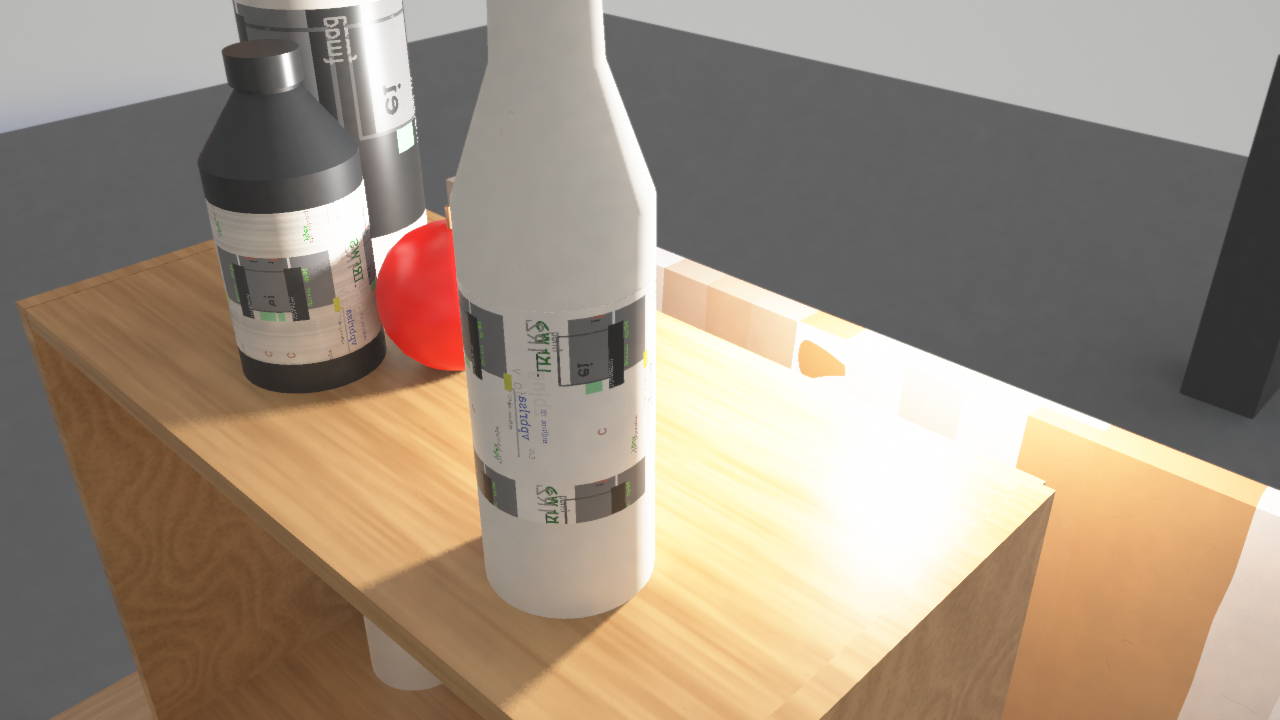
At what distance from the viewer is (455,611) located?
0.363 meters

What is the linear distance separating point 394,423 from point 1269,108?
240.0 cm

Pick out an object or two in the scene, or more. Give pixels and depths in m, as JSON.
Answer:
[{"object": "bottle", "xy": [290, 227], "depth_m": 0.443}]

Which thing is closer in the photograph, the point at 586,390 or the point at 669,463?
the point at 586,390

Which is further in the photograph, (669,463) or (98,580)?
(98,580)

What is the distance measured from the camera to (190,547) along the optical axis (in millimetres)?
676

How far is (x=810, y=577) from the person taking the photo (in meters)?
0.377

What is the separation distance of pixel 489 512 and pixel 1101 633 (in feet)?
1.213

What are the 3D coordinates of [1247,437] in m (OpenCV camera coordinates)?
(1.404, 0.179, 2.506)

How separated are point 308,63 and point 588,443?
10.14 inches

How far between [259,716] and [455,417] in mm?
374

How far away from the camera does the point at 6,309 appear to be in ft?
10.093

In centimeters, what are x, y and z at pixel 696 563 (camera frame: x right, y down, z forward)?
(2.0, 7.2, 38.4)

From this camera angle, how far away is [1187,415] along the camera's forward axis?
2587 millimetres

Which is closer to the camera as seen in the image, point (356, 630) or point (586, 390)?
point (586, 390)

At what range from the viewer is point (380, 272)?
479 millimetres

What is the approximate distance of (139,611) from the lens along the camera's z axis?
0.665 metres

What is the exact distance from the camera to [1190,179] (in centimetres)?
392.6
